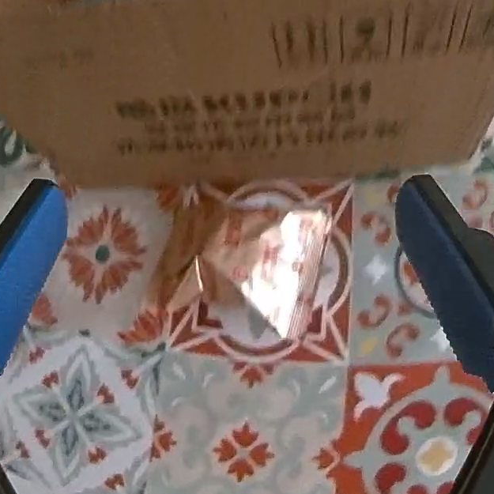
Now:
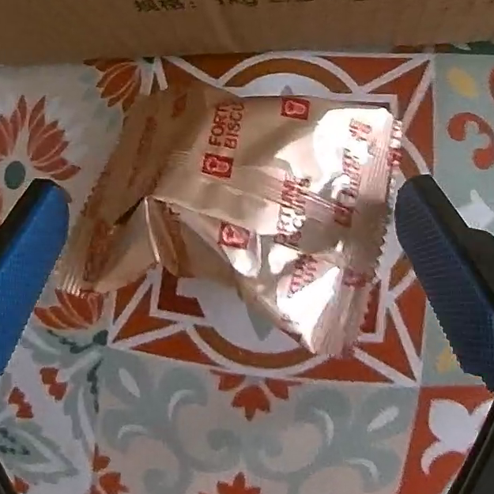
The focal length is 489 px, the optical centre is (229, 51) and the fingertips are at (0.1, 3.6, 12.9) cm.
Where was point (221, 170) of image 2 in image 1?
[233, 245]
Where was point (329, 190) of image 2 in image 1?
[289, 255]
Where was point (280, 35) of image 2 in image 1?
[264, 170]
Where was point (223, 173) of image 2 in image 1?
[234, 246]
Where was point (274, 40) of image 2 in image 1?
[260, 173]
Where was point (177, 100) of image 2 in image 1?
[206, 210]
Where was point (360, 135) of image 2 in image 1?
[306, 227]
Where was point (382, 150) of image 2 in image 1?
[319, 234]
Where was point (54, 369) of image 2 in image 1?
[130, 369]
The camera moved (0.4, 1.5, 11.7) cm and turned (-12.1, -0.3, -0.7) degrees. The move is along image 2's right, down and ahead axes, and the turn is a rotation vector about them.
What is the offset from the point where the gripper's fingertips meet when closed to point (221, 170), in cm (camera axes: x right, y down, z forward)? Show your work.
Match in image 1: (233, 245)
Lens distortion: too large to triangulate
Depth ≈ 11.1 cm
Right of the camera = (x − centre x) × depth ÷ focal length = (221 − 229) × 11.1 ÷ 489 = -0.2 cm
Down from the camera = (y − centre y) × depth ÷ focal length = (170 − 51) × 11.1 ÷ 489 = 2.7 cm
Offset = (right, down, depth) − fingertips = (-0.2, 2.7, 11.1) − (0.1, 3.6, 12.9) = (-0.3, -0.9, -1.8) cm
Between the fingers? maybe
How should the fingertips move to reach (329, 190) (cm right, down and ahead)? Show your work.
Match in image 1: (289, 255)
Lens distortion: too large to triangulate
Depth ≈ 11.4 cm
Right of the camera ≈ 2.4 cm
Down from the camera ≈ 3.4 cm
Offset = (right, down, depth) − fingertips = (2.4, 3.4, 11.4) − (0.1, 3.6, 12.9) = (2.3, -0.2, -1.5) cm
Between the fingers? maybe
